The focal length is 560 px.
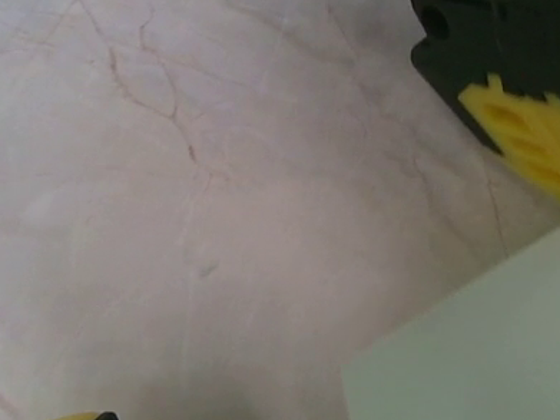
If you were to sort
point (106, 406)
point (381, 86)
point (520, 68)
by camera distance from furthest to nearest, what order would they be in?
point (381, 86), point (106, 406), point (520, 68)

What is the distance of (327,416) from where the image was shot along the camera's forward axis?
5.05 inches

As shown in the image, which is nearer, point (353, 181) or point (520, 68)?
point (520, 68)

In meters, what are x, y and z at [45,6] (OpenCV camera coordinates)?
(-0.055, -0.048, 0.142)

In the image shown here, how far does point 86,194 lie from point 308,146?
0.174 ft

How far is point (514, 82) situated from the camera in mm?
85

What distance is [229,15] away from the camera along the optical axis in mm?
146

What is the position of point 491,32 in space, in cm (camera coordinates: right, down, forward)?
(3.1, -2.6, 8.0)

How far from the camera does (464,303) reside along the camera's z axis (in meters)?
0.137

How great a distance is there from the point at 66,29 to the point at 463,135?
4.02 inches

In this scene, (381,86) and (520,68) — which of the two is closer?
(520,68)

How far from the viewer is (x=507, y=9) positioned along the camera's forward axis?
73 millimetres

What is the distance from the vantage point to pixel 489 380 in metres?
0.134

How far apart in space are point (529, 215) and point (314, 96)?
65mm

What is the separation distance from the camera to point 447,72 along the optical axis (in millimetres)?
100

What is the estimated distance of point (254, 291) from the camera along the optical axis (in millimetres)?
133

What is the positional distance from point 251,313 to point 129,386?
31 millimetres

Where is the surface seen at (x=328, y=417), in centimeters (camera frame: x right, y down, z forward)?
(1.1, 4.8, 12.8)

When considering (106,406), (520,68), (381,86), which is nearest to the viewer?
(520,68)

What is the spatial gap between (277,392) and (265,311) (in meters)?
0.018

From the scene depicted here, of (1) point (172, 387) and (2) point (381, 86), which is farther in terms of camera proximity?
(2) point (381, 86)

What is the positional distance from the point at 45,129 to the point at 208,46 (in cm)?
4.3

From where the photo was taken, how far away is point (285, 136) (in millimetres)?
141
